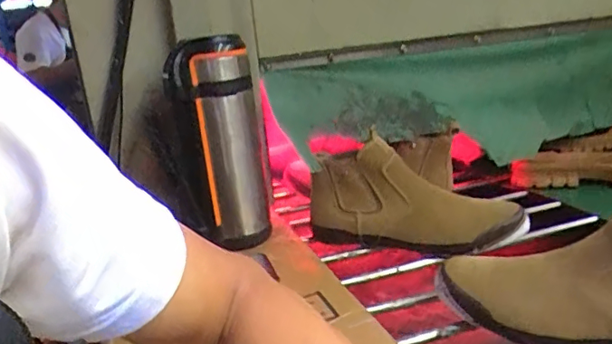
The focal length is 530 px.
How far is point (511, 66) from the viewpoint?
97.9 cm

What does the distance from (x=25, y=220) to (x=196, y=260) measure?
0.425 feet

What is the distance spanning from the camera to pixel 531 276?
532 millimetres

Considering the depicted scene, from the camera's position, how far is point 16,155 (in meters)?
0.22

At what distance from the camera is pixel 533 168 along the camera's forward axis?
94.7cm

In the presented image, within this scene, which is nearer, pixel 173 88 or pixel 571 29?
pixel 173 88

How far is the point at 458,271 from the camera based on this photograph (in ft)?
1.93

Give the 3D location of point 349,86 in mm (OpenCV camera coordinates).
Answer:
(70, -137, 846)

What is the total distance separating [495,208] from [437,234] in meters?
0.09

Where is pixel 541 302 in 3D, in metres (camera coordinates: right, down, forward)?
(0.233, 0.129, 0.521)

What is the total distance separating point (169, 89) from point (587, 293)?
498 mm

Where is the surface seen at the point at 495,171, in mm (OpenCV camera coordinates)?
(354, -1, 985)

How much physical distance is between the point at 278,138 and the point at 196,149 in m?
0.31

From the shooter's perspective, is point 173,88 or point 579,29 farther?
point 579,29

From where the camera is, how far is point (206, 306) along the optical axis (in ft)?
1.08

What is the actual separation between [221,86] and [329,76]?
0.27 m

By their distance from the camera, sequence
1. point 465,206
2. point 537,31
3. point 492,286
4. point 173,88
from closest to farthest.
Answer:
1. point 492,286
2. point 173,88
3. point 465,206
4. point 537,31

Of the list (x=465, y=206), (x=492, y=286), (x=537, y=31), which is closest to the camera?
(x=492, y=286)

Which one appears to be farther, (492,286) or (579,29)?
(579,29)

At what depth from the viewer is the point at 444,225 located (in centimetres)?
70.1

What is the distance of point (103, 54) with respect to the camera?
68.4 centimetres

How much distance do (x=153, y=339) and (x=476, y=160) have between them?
0.82m

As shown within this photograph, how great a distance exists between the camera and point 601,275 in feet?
1.58
